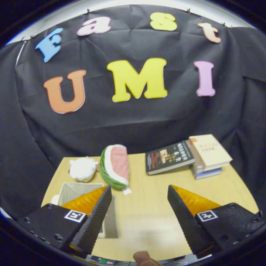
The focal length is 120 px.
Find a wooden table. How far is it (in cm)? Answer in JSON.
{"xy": [144, 214], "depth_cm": 39.9}
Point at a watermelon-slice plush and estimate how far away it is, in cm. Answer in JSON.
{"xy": [116, 166], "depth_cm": 53.2}
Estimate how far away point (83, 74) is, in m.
0.603
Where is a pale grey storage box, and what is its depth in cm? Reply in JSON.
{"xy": [78, 190], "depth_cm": 39.8}
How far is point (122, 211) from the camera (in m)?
0.416
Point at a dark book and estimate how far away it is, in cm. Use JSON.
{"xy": [169, 157], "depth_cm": 63.0}
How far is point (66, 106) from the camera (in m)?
0.682
